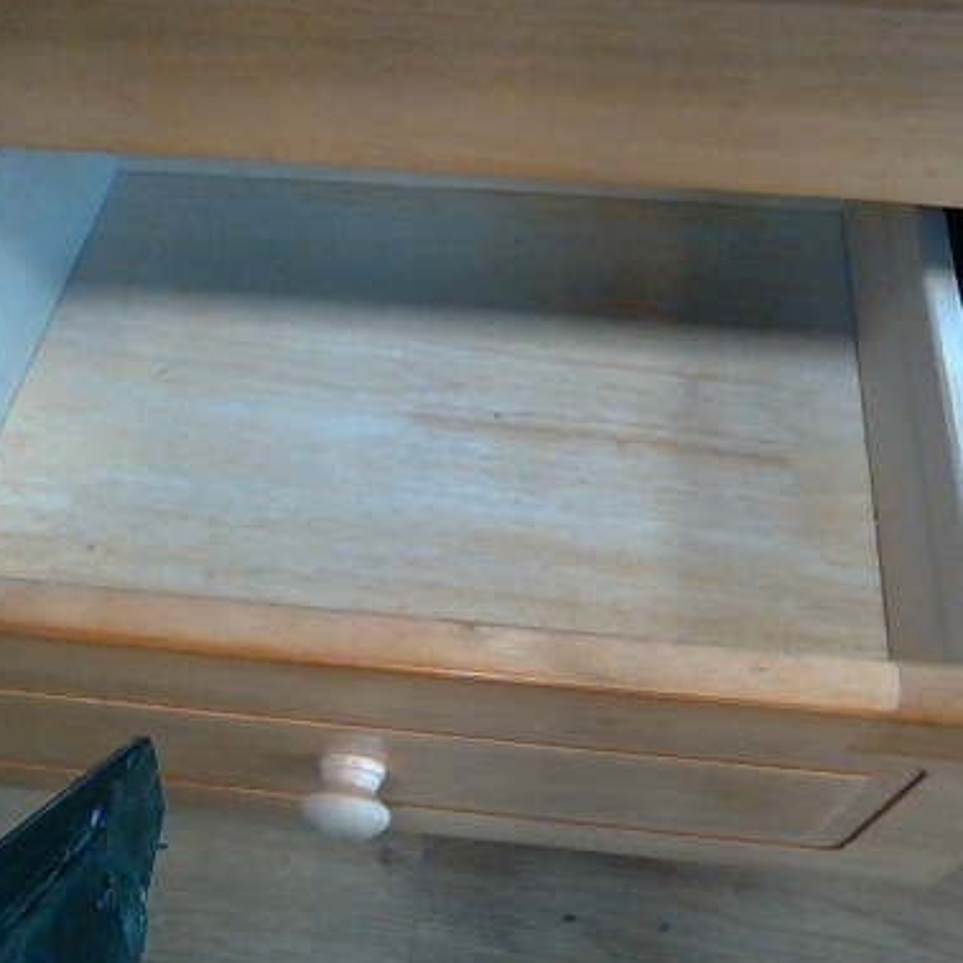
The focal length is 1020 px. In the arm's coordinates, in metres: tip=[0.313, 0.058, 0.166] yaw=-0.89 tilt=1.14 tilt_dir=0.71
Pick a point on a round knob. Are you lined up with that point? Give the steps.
Round knob: pixel (350, 793)
Going straight down, the gripper lands: below the image
Error right in the image ≈ -0.047 m
Error up in the image ≈ 0.059 m
Image right, in the arm's axes = (cos(yaw), sin(yaw)) = (cos(-0.89), sin(-0.89)) = (0.629, -0.777)
Image up, in the arm's axes = (-sin(yaw), cos(yaw)) = (0.777, 0.629)
Move = error right * image right + error up * image up = -0.047 * (0.629, -0.777) + 0.059 * (0.777, 0.629) = (0.016, 0.074) m
Target = tip + move = (0.313, 0.058) + (0.016, 0.074) = (0.329, 0.132) m
Distance to move = sqrt(0.016^2 + 0.074^2) = 0.076 m
Lined up (within 0.02 m)? 0.076 >= 0.02, so no
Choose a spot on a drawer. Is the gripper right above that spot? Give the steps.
Drawer: pixel (426, 653)
Going straight down, the gripper lands: below the image
Error right in the image ≈ -0.023 m
Error up in the image ≈ 0.065 m
Image right, in the arm's axes = (cos(yaw), sin(yaw)) = (cos(-0.89), sin(-0.89)) = (0.629, -0.777)
Image up, in the arm's axes = (-sin(yaw), cos(yaw)) = (0.777, 0.629)
Move = error right * image right + error up * image up = -0.023 * (0.629, -0.777) + 0.065 * (0.777, 0.629) = (0.036, 0.059) m
Target = tip + move = (0.313, 0.058) + (0.036, 0.059) = (0.349, 0.117) m
Distance to move = sqrt(0.036^2 + 0.059^2) = 0.069 m
Lined up (within 0.02 m)? 0.069 >= 0.02, so no
